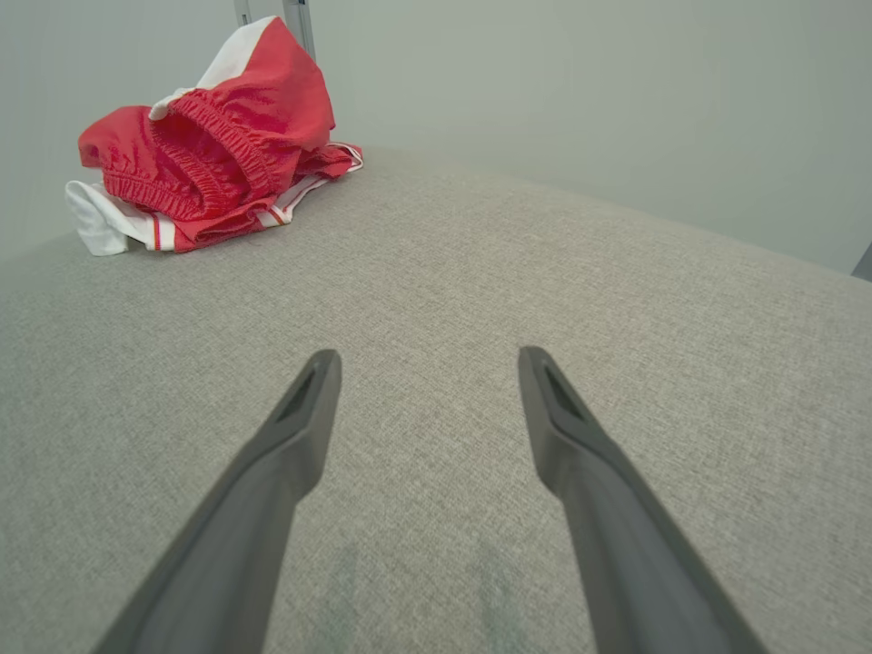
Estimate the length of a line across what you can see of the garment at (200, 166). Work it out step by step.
Physical size ≈ 22.6 cm
Endpoints: (86, 241), (324, 85)
Apparent size = √((324 - 86)² + (241 - 85)²) = 285 px
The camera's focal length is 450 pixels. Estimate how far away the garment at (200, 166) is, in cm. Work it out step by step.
Distance from the camera = focal length · physical size / apparent size = 450 · 22.6 / 285 = 35.7 cm
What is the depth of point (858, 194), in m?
0.470
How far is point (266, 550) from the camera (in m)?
0.069
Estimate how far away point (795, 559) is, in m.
0.142
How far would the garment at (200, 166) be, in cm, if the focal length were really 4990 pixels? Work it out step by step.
Distance from the camera = focal length · physical size / apparent size = 4990 · 22.6 / 285 = 395.7 cm
